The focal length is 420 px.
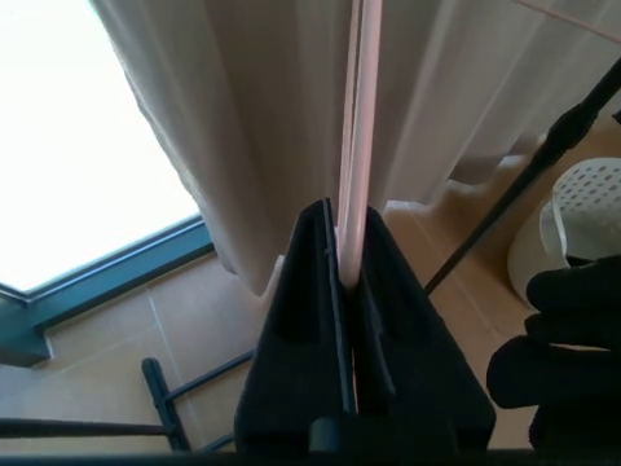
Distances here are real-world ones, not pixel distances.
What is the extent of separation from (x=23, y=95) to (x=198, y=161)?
0.377 meters

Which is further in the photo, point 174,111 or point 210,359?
point 210,359

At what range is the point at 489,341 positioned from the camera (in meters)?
1.140

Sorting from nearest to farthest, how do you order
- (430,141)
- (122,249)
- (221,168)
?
1. (221,168)
2. (430,141)
3. (122,249)

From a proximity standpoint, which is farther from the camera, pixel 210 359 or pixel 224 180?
pixel 210 359

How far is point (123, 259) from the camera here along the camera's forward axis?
1237 mm

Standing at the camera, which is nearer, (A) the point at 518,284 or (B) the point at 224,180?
(B) the point at 224,180

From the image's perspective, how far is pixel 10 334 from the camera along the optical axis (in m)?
1.068

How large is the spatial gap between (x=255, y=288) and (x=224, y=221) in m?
0.374

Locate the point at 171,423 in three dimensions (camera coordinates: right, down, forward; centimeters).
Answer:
(-34.9, 48.0, 105.8)

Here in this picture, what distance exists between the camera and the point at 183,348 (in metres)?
1.162

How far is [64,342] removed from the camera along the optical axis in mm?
1180

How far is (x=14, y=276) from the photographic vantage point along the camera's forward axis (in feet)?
3.681

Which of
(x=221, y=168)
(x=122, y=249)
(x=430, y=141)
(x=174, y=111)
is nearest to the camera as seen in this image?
(x=174, y=111)

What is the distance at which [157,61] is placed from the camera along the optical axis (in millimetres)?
465

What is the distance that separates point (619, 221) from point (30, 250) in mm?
1540

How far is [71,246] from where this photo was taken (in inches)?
44.51

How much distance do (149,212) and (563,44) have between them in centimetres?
104.0

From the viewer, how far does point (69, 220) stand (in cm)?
104.1

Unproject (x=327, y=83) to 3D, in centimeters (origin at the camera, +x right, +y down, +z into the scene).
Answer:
(2.8, -24.0, 67.7)

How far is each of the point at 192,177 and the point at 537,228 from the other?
0.824 m

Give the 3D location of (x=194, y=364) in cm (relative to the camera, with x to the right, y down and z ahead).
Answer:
(-31.3, 35.5, 114.3)
